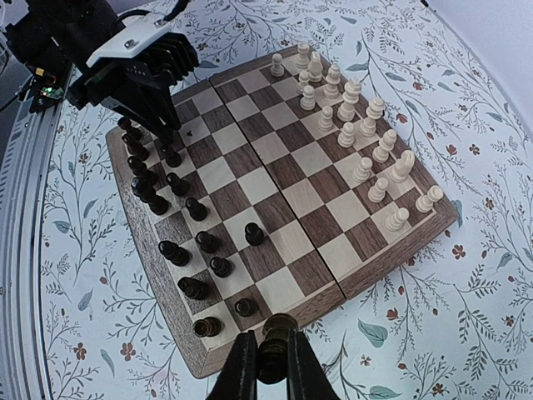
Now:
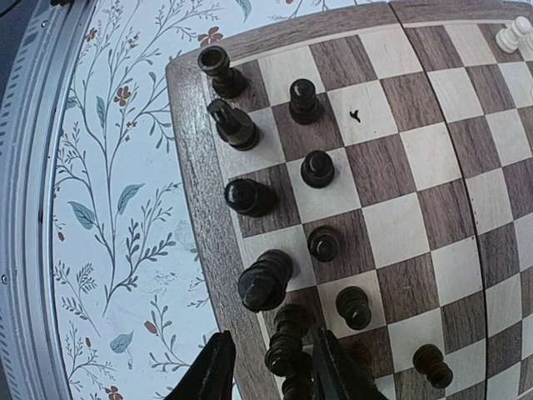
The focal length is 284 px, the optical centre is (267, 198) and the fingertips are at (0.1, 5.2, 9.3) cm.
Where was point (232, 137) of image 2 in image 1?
[136, 155]
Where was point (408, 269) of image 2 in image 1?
[226, 190]
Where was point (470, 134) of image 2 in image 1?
[251, 122]
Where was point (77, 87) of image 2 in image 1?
[55, 159]
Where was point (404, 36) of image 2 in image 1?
[214, 91]
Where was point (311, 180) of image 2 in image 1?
[171, 165]
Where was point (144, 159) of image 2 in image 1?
[97, 186]
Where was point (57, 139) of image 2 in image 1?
[43, 189]
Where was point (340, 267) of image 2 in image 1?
[190, 198]
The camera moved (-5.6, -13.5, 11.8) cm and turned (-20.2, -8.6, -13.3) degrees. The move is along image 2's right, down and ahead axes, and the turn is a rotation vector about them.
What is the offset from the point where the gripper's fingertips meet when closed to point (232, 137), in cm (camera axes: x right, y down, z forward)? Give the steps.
Same point in image 1: (136, 155)
Lens distortion: too large to triangulate
Depth by eye ≈ 11.4 cm
Right of the camera = (x − centre x) × depth / focal length = (232 − 267) × 11.4 / 284 = -1.4 cm
Down from the camera = (y − centre y) × depth / focal length = (137 − 198) × 11.4 / 284 = -2.4 cm
From the fingertips = (right, down, depth) − fingertips = (-1.4, -2.4, 11.4) − (0.1, 5.2, 9.3) = (-1.5, -7.6, 2.1) cm
Would the fingertips close on that exact spot? no
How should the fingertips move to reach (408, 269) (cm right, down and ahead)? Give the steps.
Same point in image 1: (226, 190)
Lens distortion: noticeable, but triangulation still works here
Without the rotation = (226, 190) rotated by (20.2, 8.6, 13.3) degrees = (283, 81)
Shift in y = 81 − 269 = -188 px
Pixels from centre = 81 − 198 = -117 px
Depth = (focal length × move down − pixels from centre × move ahead) / shift = (284 × (-13.5) − (-117) × 11.8) / (-188) = (-3834 − (-1380.6)) / (-188) = -2453.4 / (-188) = 13.1 cm
Right of the camera ≈ 7.3 cm
Down from the camera ≈ 3.6 cm
From the fingertips = (right, down, depth) − fingertips = (7.3, 3.6, 13.1) − (0.1, 5.2, 9.3) = (7.2, -1.6, 3.8) cm
Would the fingertips close on that exact spot? no
